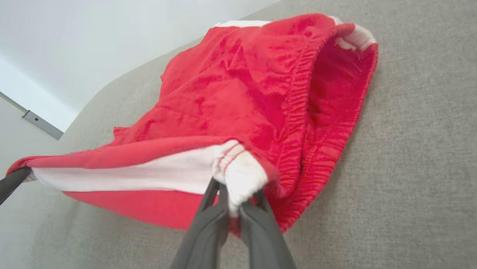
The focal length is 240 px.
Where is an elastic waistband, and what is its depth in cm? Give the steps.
Pixel: (301, 100)
Edges: (286, 116), (348, 137)
Apparent size = √((348 - 286)² + (137 - 116)²) = 65 px
Real size ≈ 4.4 cm
Depth = focal length · real size / apparent size = 240 · 4.4 / 65 = 16.2 cm
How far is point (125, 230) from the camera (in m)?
0.246
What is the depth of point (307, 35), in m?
0.187
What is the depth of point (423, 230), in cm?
12.0
